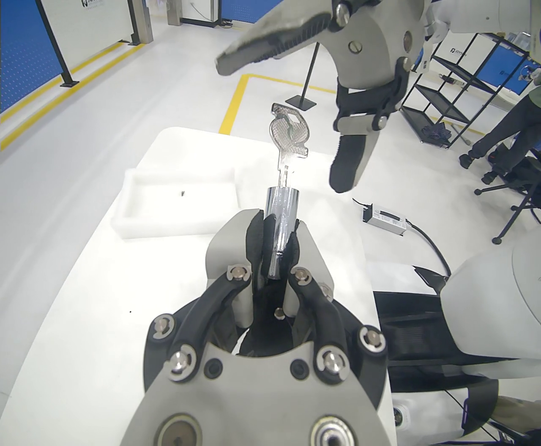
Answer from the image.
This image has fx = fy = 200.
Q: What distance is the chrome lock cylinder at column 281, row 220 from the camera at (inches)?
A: 4.2
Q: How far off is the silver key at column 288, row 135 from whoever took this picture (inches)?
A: 4.6
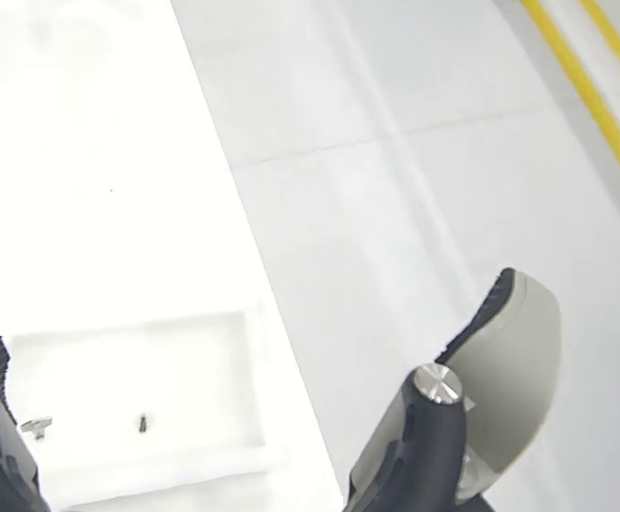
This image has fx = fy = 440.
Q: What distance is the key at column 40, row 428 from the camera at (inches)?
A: 13.6
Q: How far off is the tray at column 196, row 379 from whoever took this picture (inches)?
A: 15.9
